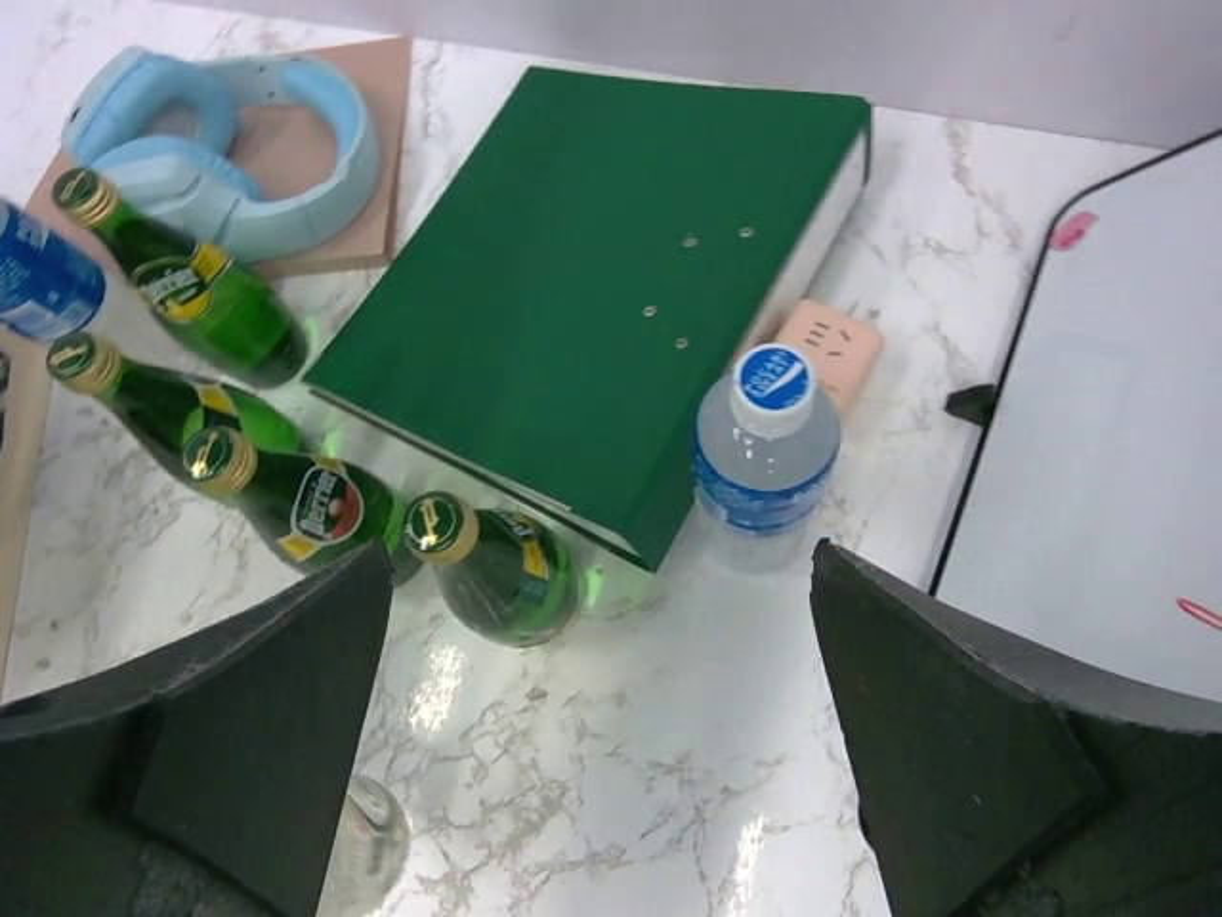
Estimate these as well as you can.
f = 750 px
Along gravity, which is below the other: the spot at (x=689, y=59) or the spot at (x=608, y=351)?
spot at (x=689, y=59)
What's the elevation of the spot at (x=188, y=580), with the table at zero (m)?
0.000
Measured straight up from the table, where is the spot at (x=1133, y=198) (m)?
0.062
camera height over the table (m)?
0.457
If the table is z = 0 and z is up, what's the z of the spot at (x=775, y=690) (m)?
0.000
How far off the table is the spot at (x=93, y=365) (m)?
0.184
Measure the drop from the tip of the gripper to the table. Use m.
0.311
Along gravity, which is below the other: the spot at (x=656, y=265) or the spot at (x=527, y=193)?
spot at (x=527, y=193)
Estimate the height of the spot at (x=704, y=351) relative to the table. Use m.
0.075
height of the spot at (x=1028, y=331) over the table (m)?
0.025
